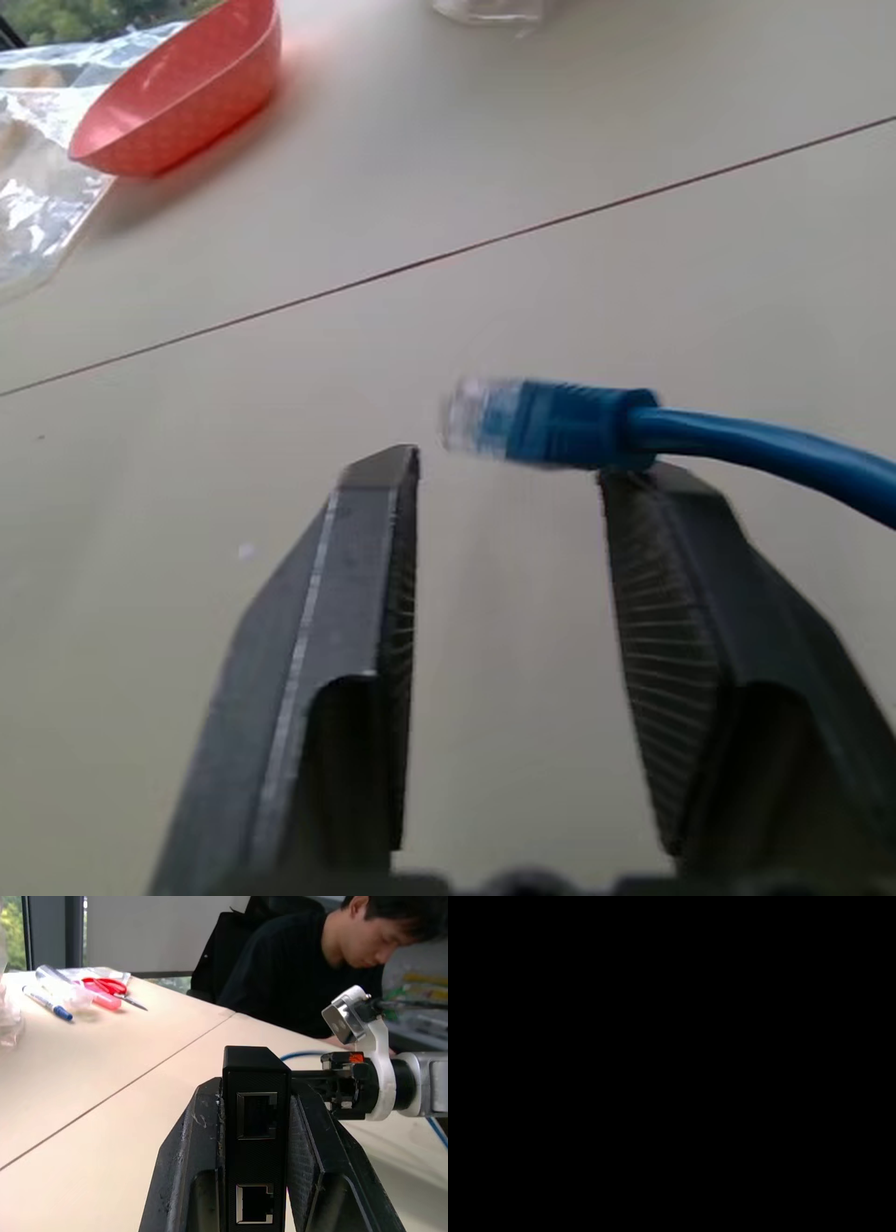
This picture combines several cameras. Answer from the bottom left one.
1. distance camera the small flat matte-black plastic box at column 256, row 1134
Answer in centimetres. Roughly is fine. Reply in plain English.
The small flat matte-black plastic box at column 256, row 1134 is at a depth of 8 cm.
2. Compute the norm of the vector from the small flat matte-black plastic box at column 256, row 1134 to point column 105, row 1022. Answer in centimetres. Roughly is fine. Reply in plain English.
The direct distance between the small flat matte-black plastic box at column 256, row 1134 and point column 105, row 1022 works out to 41 cm.
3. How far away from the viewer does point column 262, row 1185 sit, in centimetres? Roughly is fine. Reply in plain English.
The range from the camera to point column 262, row 1185 is 8 cm.
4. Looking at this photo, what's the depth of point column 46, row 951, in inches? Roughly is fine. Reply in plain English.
From the viewpoint of this photo, point column 46, row 951 is 30 in away.
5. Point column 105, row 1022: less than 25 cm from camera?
No
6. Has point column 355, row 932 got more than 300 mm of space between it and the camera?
Yes
